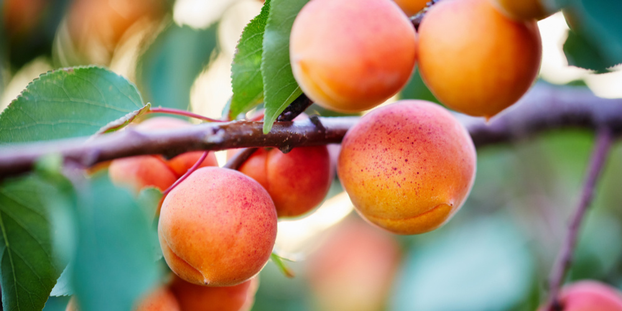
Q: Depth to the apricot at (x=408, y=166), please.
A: About 17.7 cm
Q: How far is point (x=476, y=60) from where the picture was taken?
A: About 15.4 cm
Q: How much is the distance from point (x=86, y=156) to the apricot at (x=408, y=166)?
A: About 9.8 cm
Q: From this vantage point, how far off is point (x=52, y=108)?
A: About 18.9 cm
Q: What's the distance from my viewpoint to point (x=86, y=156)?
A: About 15.2 cm
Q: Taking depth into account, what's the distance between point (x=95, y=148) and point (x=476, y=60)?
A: About 11.1 cm
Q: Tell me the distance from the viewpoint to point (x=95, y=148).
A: About 15.4 cm
